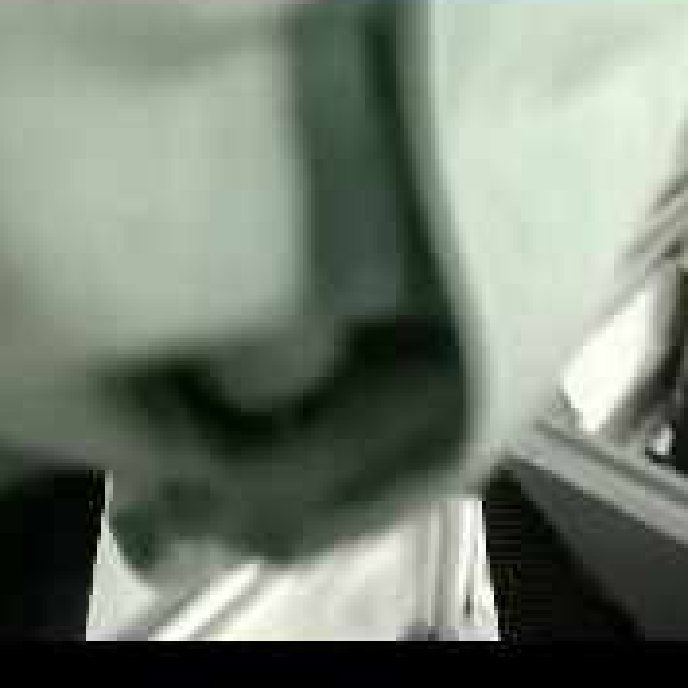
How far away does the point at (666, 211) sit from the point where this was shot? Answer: 44.6 cm
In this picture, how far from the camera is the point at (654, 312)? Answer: 47.9 cm
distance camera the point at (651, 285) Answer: 45.8 cm
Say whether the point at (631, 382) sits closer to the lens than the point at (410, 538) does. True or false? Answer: false
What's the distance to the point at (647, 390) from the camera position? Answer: 52.7 cm
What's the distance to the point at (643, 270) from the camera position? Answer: 44.0 cm
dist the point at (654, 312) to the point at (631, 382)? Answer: 4.1 cm
